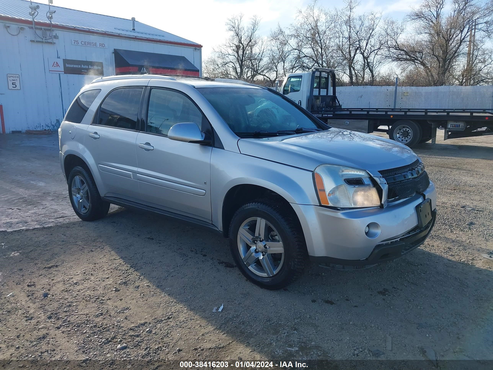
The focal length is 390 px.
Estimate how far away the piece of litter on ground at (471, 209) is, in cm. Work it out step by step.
Edge pixels: (460, 206), (482, 211)
Actual size ≈ 32.9 cm
Apparent size = sqrt((482 - 460)^2 + (211 - 206)^2) = 23 px
Depth = focal length * actual size / apparent size = 390 * 32.9 / 23 = 557.9 cm
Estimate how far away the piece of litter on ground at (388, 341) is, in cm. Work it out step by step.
Edge pixels: (388, 335), (388, 350)
Actual size ≈ 10.7 cm
Apparent size = 350 - 335 = 15 px
Depth = focal length * actual size / apparent size = 390 * 10.7 / 15 = 278.2 cm
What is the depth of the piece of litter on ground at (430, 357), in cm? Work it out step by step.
Edge pixels: (421, 348), (437, 365)
Actual size ≈ 15.0 cm
Apparent size = sqrt((437 - 421)^2 + (365 - 348)^2) = 23 px
Depth = focal length * actual size / apparent size = 390 * 15.0 / 23 = 254.3 cm
